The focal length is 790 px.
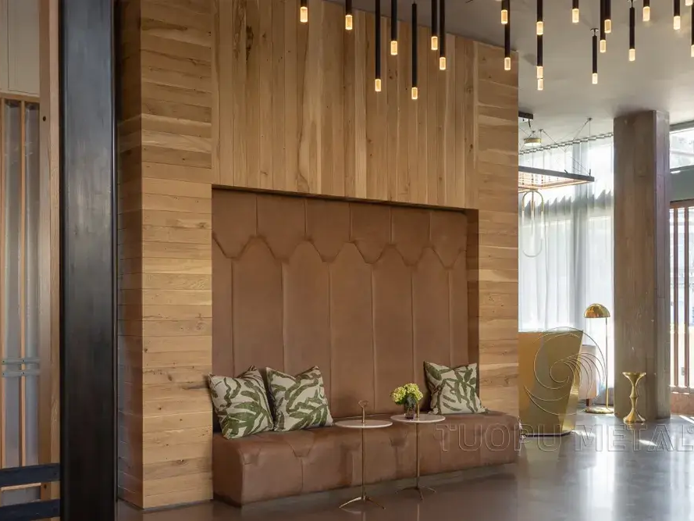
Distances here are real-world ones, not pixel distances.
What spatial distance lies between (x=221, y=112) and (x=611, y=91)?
5120mm

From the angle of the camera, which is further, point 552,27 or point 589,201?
point 589,201

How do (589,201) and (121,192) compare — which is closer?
(121,192)

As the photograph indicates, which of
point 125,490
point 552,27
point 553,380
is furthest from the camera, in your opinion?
point 553,380

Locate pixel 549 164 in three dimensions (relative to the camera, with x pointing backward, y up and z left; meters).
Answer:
(-11.76, 1.42, -3.01)

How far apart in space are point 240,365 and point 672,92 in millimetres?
6046

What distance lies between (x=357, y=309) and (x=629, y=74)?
13.3ft

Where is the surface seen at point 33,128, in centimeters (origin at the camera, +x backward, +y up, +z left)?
(-598, 100, 239)

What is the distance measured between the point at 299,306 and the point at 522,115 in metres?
4.90

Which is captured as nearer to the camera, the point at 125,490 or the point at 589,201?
the point at 125,490

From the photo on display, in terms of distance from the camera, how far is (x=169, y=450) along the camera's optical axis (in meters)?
5.33

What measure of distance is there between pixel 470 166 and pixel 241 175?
2.34 m

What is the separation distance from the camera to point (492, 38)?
7.20 meters

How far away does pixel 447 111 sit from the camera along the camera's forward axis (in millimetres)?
6986

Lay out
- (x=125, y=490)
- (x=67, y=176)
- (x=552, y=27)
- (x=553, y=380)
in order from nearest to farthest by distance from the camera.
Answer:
(x=67, y=176)
(x=125, y=490)
(x=552, y=27)
(x=553, y=380)

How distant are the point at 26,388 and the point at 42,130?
10.9ft

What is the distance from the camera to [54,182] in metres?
3.25

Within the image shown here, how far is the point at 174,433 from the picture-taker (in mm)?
5351

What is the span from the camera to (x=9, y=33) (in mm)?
5824

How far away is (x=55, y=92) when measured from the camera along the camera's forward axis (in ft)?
9.84

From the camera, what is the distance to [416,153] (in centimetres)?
676

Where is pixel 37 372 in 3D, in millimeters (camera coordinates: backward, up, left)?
(-5846, -837, 2301)

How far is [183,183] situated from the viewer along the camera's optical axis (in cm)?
546
